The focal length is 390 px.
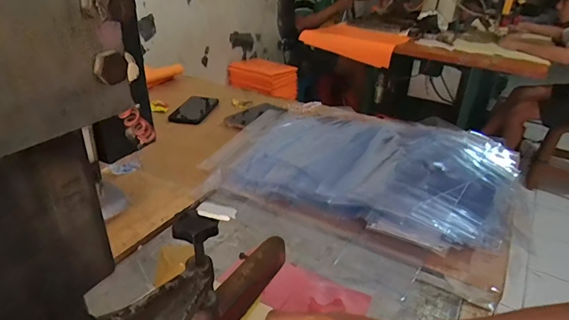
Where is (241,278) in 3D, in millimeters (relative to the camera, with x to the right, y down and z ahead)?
(-43, 119, 390)

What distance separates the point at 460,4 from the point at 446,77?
0.46 meters

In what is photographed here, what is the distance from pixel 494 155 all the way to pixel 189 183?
1.903 feet

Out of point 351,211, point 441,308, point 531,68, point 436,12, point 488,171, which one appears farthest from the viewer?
point 436,12

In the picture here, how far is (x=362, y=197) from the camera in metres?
0.58

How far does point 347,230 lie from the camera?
1.872ft

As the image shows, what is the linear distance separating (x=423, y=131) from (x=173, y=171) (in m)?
0.51

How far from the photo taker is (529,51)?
2.22 meters

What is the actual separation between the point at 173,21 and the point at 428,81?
66.41 inches

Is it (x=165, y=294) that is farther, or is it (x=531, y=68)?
(x=531, y=68)

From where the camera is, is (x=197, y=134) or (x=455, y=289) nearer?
(x=455, y=289)

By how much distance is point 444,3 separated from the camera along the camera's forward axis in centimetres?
230.3

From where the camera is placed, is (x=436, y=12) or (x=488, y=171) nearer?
(x=488, y=171)

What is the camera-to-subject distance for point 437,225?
21.22 inches

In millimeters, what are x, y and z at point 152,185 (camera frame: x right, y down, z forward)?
(-230, 45, 670)

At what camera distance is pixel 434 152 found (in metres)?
0.71

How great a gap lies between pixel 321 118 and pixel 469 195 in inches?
16.73

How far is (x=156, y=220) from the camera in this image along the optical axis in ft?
1.94

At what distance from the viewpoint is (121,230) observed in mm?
568

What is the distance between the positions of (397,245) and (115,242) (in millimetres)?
397

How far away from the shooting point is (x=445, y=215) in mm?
553

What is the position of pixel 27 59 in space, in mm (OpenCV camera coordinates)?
(-84, -33, 127)

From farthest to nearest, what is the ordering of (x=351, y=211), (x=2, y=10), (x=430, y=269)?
(x=351, y=211) → (x=430, y=269) → (x=2, y=10)
